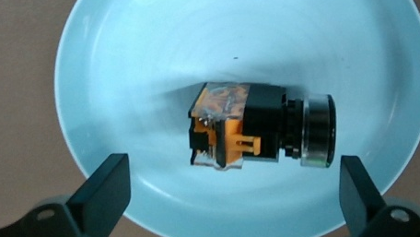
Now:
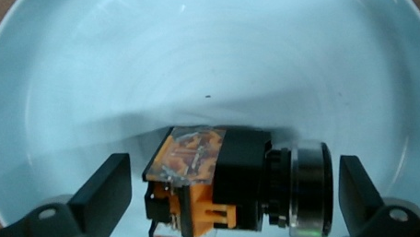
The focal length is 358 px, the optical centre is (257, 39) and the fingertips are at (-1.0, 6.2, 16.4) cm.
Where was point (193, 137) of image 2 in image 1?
[224, 90]
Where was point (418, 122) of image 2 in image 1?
[405, 84]
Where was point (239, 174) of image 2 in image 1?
[263, 114]
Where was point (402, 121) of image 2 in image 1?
[392, 82]
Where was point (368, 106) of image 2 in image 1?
[366, 69]
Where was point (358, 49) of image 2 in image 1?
[359, 22]
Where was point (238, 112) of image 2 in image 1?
[259, 72]
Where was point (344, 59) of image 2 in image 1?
[346, 30]
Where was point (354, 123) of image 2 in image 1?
[353, 82]
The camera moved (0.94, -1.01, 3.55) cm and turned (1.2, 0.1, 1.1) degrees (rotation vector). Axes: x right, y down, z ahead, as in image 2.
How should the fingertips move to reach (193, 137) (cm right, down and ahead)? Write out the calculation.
In image 1: (224, 90)
Lens distortion: small
Without the rotation = (224, 90) rotated by (-1.2, -0.1, -1.1) degrees = (224, 98)
Parallax in y = 98 - 137 = -39 px
Pixels from centre = 98 - 39 = 59 px
Depth = (focal length * move down - pixels from centre * move ahead) / parallax = (358 * (-1.01) - 59 * 3.55) / (-39) = (-361.58 - 209.45) / (-39) = -571.03 / (-39) = 14.6 cm
Right of the camera = (x - centre x) * depth / focal length = (193 - 257) * 14.6 / 358 = -2.6 cm
Down from the camera = (y - centre y) * depth / focal length = (137 - 39) * 14.6 / 358 = 4.0 cm
From the fingertips = (right, down, depth) - fingertips = (-2.6, 4.0, 14.6) - (-1.0, 6.2, 16.4) = (-1.6, -2.2, -1.8) cm
Between the fingers? no
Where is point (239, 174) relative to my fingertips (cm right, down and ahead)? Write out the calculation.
In image 1: (263, 114)
Lens distortion: small
Without the rotation = (263, 114) rotated by (-1.2, -0.1, -1.1) degrees = (264, 122)
Parallax in y = 122 - 174 = -52 px
Pixels from centre = 122 - 39 = 83 px
Depth = (focal length * move down - pixels from centre * move ahead) / parallax = (358 * (-1.01) - 83 * 3.55) / (-52) = (-361.58 - 294.65) / (-52) = -656.23 / (-52) = 12.6 cm
Right of the camera = (x - centre x) * depth / focal length = (239 - 257) * 12.6 / 358 = -0.6 cm
Down from the camera = (y - centre y) * depth / focal length = (174 - 39) * 12.6 / 358 = 4.8 cm
From the fingertips = (right, down, depth) - fingertips = (-0.6, 4.8, 12.6) - (-1.0, 6.2, 16.4) = (0.4, -1.4, -3.8) cm
Between the fingers? no
